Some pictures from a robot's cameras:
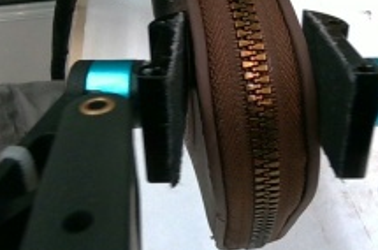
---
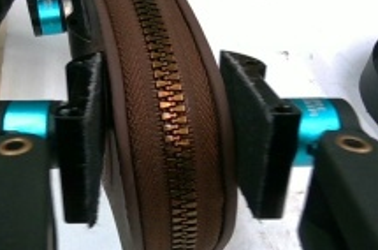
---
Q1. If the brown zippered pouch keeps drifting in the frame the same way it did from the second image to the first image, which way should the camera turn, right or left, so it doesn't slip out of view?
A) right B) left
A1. A) right

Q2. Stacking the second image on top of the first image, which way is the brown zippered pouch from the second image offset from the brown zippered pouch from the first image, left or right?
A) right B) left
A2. B) left

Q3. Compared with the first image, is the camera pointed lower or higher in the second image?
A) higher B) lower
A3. A) higher

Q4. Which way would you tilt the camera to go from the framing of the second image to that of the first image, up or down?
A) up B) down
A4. B) down

